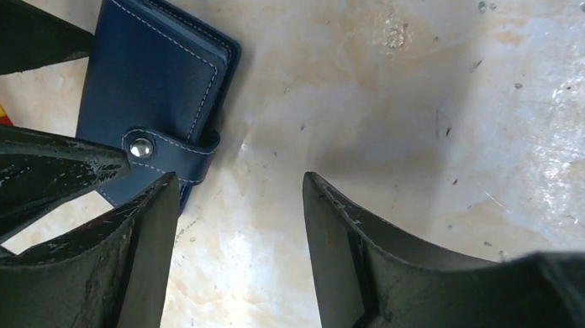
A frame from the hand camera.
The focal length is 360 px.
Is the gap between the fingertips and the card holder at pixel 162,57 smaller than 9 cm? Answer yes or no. Yes.
